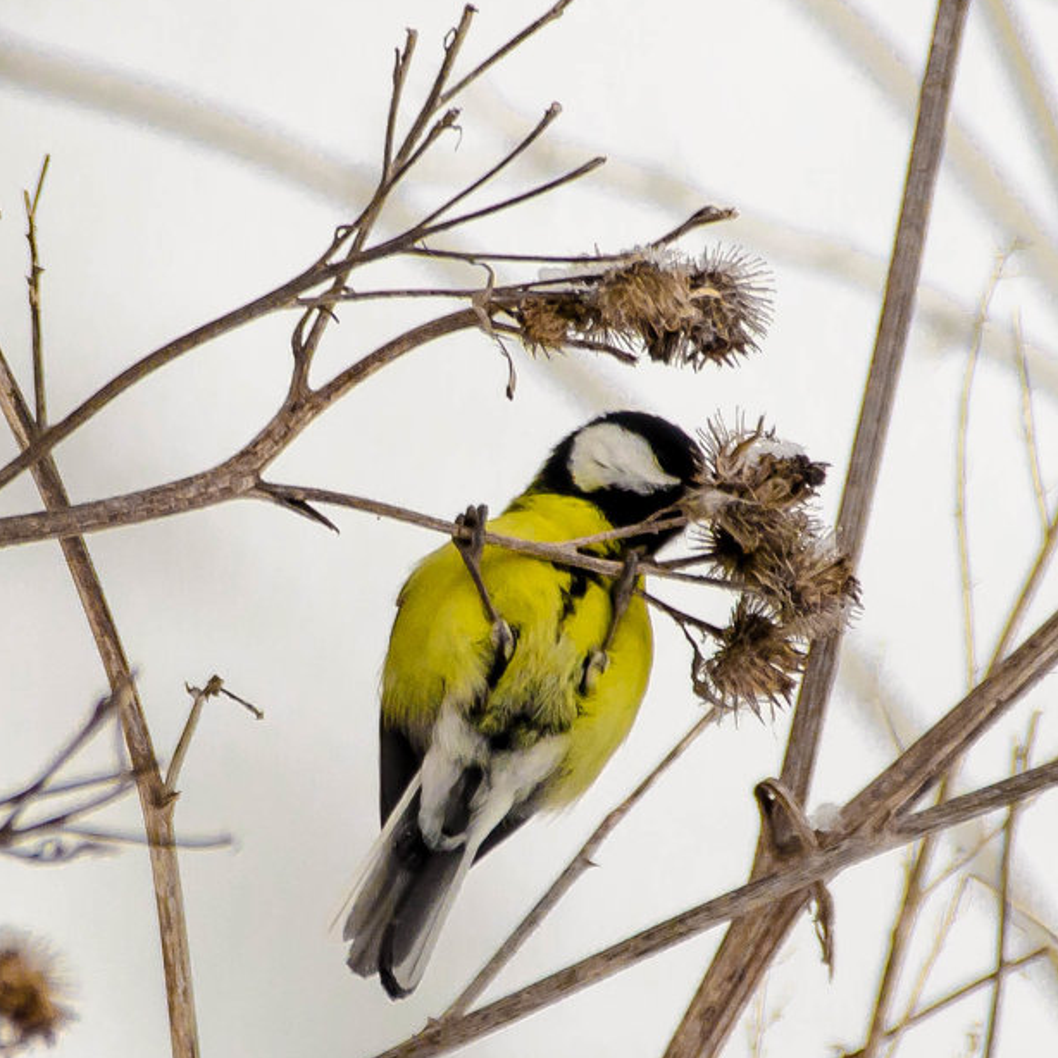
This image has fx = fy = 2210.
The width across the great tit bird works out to 6.1 centimeters.
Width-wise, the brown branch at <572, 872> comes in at 0.3 centimeters.
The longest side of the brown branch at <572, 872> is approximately 7.9 centimeters.
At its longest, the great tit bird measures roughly 14.8 centimeters.
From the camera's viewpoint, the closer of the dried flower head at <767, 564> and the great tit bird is the dried flower head.
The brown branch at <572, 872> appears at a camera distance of 43.6 centimeters.
